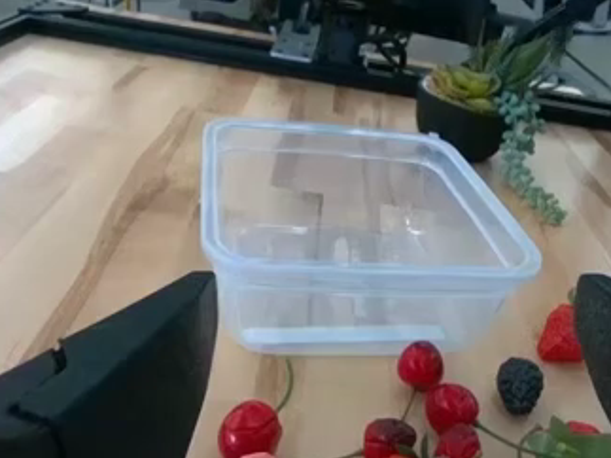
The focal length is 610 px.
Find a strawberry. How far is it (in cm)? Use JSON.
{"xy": [558, 349], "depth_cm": 34.4}
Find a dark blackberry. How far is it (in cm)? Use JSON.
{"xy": [521, 381], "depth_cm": 30.3}
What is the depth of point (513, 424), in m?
0.300
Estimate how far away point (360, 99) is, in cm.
69.9
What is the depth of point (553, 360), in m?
0.348
